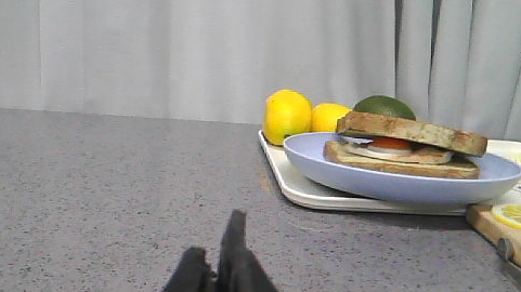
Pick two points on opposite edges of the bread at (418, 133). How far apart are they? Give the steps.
Actual size ≈ 14.1 cm
Edges: (337, 121), (487, 144)
Apparent size = √((487 - 337)² + (144 - 121)²) = 152 px
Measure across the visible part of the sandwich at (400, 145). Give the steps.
Actual size ≈ 13.2 cm
Edges: (341, 136), (467, 157)
Apparent size = √((467 - 341)² + (157 - 136)²) = 128 px
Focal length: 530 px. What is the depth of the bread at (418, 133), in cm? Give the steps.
Depth = focal length · actual size / apparent size = 530 · 14.1 / 152 = 49.2 cm
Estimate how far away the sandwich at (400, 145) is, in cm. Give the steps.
Depth = focal length · actual size / apparent size = 530 · 13.2 / 128 = 54.7 cm
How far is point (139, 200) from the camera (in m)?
0.462
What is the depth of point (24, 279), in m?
0.327
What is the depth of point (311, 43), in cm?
76.5
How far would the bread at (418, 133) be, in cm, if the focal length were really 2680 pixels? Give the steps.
Depth = focal length · actual size / apparent size = 2680 · 14.1 / 152 = 248.6 cm
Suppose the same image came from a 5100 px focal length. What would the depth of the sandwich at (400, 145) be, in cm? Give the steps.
Depth = focal length · actual size / apparent size = 5100 · 13.2 / 128 = 525.9 cm
